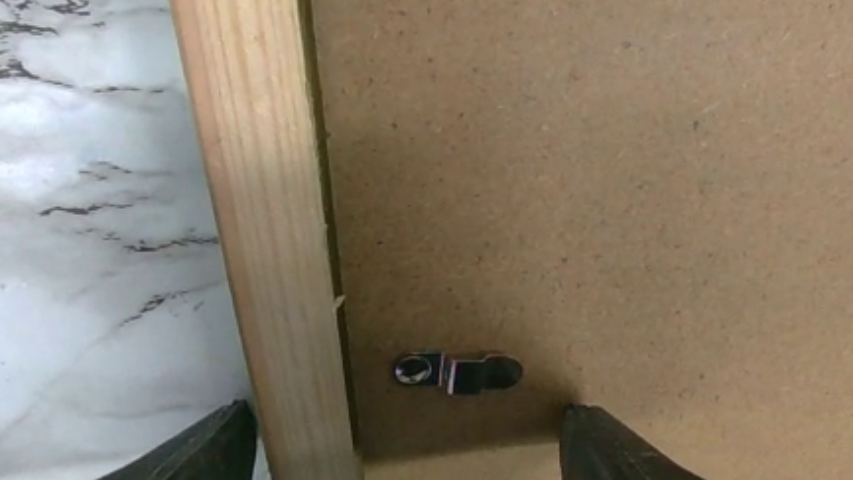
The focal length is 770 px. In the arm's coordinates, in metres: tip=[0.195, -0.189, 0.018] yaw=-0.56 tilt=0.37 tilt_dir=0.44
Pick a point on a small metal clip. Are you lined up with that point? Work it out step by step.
Small metal clip: at (463, 376)
Where the gripper would land: (409, 419)
Gap right in the picture ≈ 0.010 m
Gap up in the picture ≈ 0.010 m
Picture right, in the arm's axes = (cos(yaw), sin(yaw)) = (cos(-0.56), sin(-0.56)) = (0.847, -0.531)
Picture up, in the arm's axes = (-sin(yaw), cos(yaw)) = (0.531, 0.847)
Move = gap right × picture right + gap up × picture up = 0.010 × (0.847, -0.531) + 0.010 × (0.531, 0.847) = (0.014, 0.003) m
Target = tip + move = (0.195, -0.189) + (0.014, 0.003) = (0.209, -0.186) m
Length of the move = √(0.014² + 0.003²) = 0.014 m
Lined up (within 0.02 m)? 0.014 < 0.02, so yes
